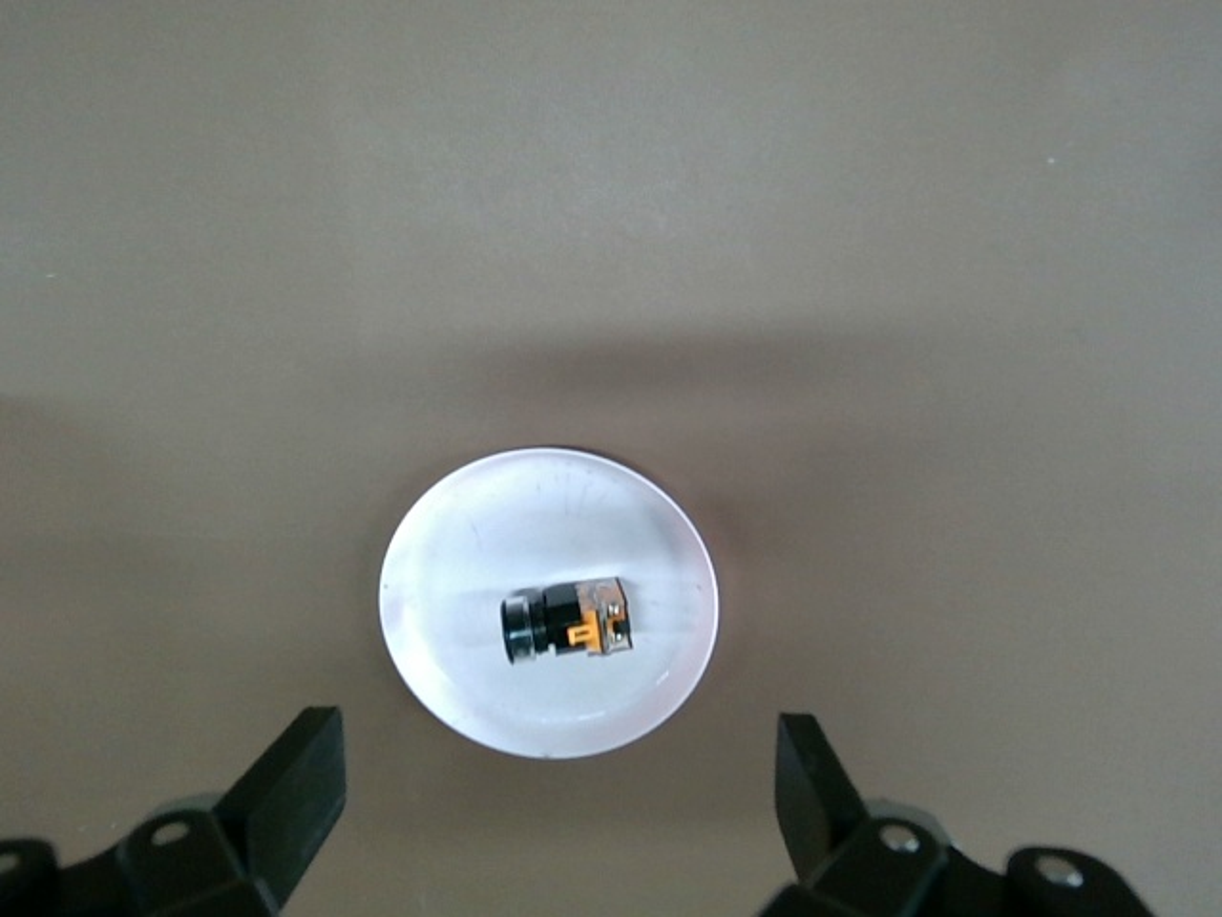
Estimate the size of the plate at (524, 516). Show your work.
True span: about 18.4 cm
Edges: (380, 602), (716, 602)
Apparent span = 716 - 380 = 336 px
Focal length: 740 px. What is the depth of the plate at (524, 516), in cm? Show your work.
Distance = focal length * true span / apparent span = 740 * 18.4 / 336 = 40.5 cm
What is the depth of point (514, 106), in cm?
35.6
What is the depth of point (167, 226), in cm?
37.2
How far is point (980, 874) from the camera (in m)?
0.105
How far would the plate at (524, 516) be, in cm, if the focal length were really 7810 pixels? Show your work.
Distance = focal length * true span / apparent span = 7810 * 18.4 / 336 = 427.7 cm
